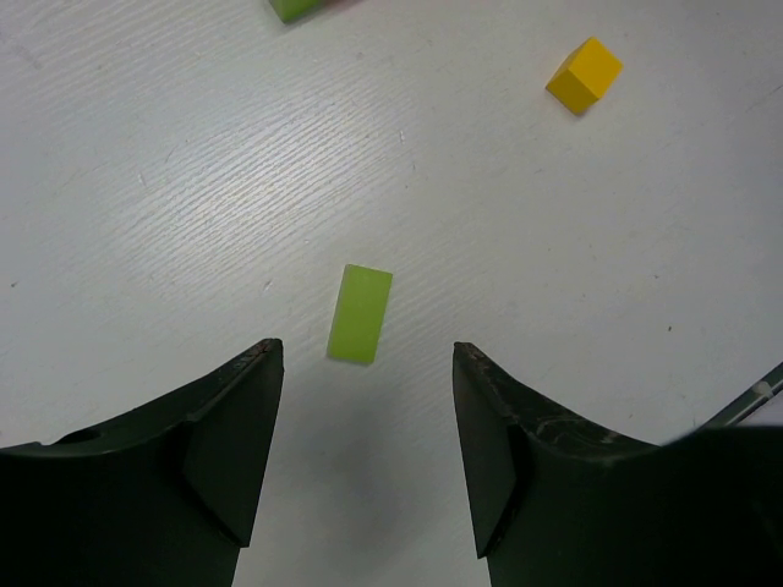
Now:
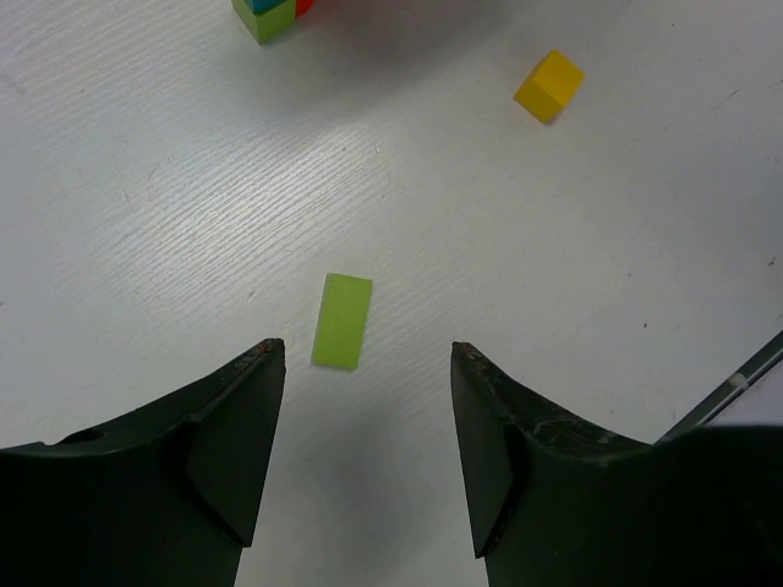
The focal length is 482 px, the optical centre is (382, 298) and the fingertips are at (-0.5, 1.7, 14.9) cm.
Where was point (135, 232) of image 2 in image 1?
[150, 216]
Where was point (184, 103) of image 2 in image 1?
[203, 83]
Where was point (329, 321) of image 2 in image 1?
[346, 313]
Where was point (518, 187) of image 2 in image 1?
[546, 182]
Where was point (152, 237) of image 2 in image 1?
[168, 222]
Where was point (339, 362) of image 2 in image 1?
[355, 356]
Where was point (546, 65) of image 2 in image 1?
[582, 53]
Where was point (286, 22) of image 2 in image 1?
[312, 1]
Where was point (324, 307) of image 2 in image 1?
[342, 299]
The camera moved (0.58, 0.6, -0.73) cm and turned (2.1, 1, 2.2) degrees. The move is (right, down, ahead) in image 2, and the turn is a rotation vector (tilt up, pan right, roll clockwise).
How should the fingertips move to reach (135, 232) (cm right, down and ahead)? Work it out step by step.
Match in image 1: (150, 216)
Lens distortion: small, but the point shifts too little to triangulate reliably
Depth by eye ≈ 25.2 cm
Right of the camera = (x - centre x) * depth / focal length = (135 - 382) * 25.2 / 482 = -12.9 cm
Down from the camera = (y - centre y) * depth / focal length = (232 - 298) * 25.2 / 482 = -3.5 cm
Offset = (right, down, depth) - fingertips = (-12.9, -3.5, 25.2) - (-0.5, 1.7, 14.9) = (-12.4, -5.2, 10.3) cm
Between the fingers? no
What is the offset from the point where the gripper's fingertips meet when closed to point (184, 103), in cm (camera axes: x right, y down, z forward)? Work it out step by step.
Match in image 1: (203, 83)
Lens distortion: small
Corrected for the turn = (203, 83) rotated by (-2.1, -1, -2.2) degrees = (188, 110)
Shift in y = 110 - 103 = 7 px, too small to triangulate
Depth by eye ≈ 25.8 cm
Right of the camera ≈ -10.7 cm
Down from the camera ≈ -10.6 cm
Offset = (right, down, depth) - fingertips = (-10.7, -10.6, 25.8) - (-0.5, 1.7, 14.9) = (-10.2, -12.3, 10.9) cm
Between the fingers? no
